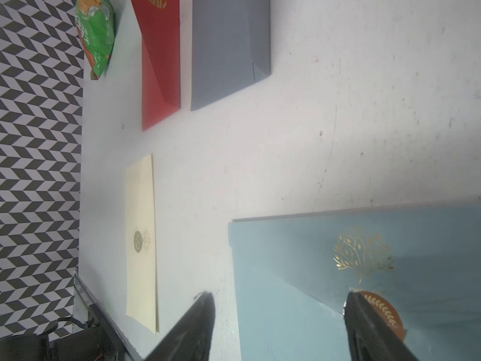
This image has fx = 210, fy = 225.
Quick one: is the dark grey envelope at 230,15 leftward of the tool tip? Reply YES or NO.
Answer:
YES
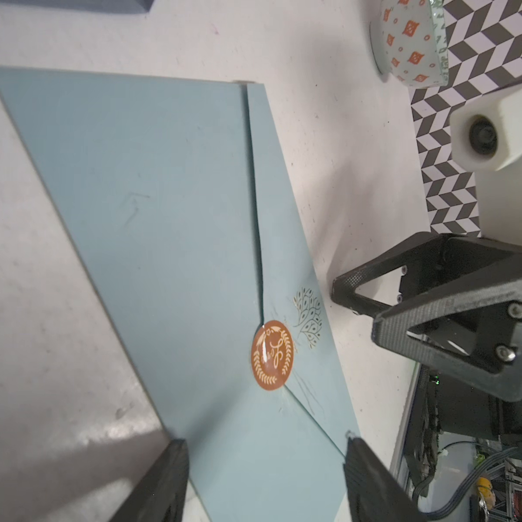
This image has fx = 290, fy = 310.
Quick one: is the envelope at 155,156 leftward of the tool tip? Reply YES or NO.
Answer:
YES
